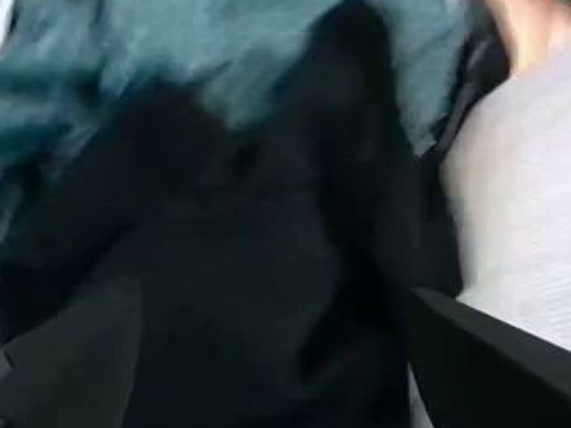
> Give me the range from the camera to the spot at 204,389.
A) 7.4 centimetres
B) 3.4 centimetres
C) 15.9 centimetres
C
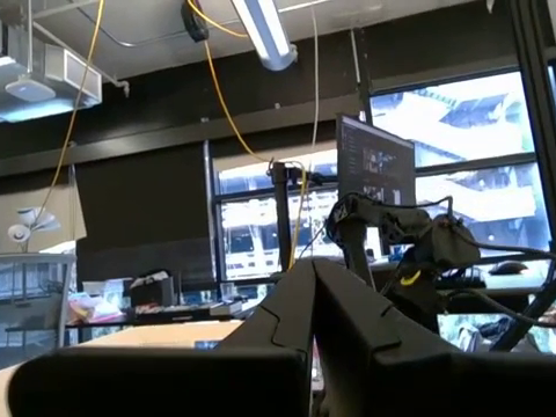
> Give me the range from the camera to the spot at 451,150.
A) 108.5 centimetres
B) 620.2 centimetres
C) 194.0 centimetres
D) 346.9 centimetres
D
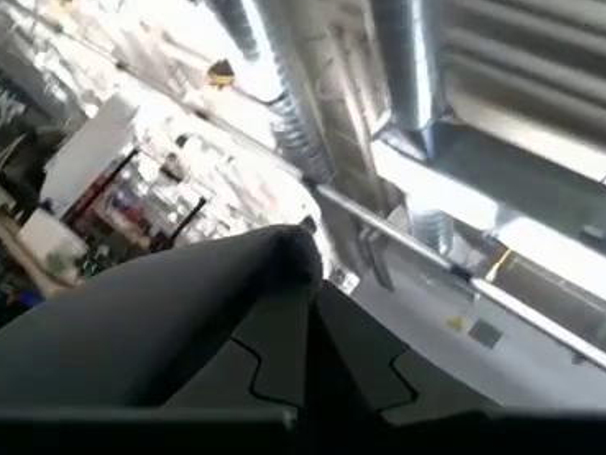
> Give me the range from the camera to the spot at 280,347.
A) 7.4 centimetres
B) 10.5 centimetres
A
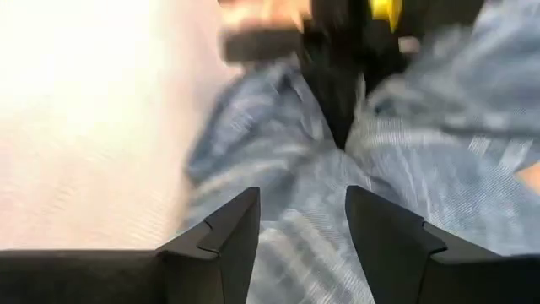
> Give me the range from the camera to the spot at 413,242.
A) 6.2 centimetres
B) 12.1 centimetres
A
